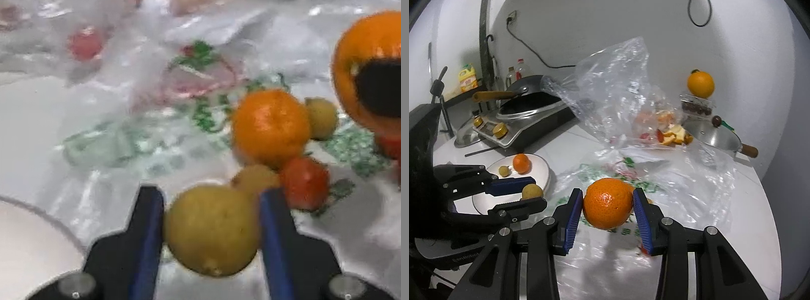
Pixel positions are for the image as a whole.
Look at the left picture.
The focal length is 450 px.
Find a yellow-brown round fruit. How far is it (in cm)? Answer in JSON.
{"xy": [212, 231], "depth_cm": 10.8}
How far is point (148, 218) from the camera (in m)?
0.105
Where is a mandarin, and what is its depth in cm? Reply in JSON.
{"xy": [271, 128], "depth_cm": 23.6}
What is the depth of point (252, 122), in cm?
24.0
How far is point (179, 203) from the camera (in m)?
0.115
